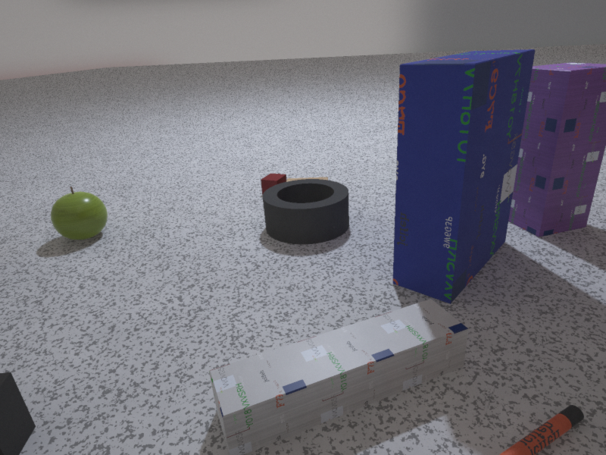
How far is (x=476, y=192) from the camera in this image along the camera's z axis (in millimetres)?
375

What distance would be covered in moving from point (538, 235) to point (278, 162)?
0.519 meters

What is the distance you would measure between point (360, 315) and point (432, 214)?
0.368 feet

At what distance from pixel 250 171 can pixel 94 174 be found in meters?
0.338

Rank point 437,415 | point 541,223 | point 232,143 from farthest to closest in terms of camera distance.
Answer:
point 232,143 → point 541,223 → point 437,415

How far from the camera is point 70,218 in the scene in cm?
54.1

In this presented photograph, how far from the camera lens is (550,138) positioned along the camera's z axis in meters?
0.462

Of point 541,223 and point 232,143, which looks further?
point 232,143

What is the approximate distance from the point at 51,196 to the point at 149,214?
0.803ft

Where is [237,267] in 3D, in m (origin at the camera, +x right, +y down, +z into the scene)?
(-0.075, 0.046, 0.482)

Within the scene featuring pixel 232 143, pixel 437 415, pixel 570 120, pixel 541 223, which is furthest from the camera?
pixel 232 143

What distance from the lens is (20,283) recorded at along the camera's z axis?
1.572 feet

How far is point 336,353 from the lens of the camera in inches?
11.33

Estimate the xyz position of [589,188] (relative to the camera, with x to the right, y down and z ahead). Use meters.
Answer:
(0.339, -0.046, 0.495)

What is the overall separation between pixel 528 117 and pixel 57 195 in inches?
30.11

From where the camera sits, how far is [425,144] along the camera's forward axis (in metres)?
0.352

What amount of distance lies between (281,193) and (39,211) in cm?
42.5

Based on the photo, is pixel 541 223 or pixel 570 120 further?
pixel 541 223

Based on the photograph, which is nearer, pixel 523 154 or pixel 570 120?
pixel 570 120

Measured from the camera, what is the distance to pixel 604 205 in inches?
22.70

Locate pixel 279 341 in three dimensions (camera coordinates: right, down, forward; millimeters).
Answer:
(-21, 98, 360)

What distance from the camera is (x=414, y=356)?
29.3cm

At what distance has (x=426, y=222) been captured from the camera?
37.8cm
